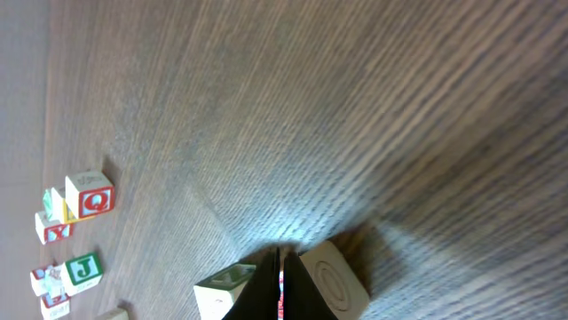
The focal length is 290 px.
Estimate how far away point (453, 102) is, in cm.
8.8
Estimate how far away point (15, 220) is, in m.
0.46
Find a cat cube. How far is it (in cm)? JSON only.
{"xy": [82, 274], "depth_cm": 30.9}
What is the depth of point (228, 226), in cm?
16.6
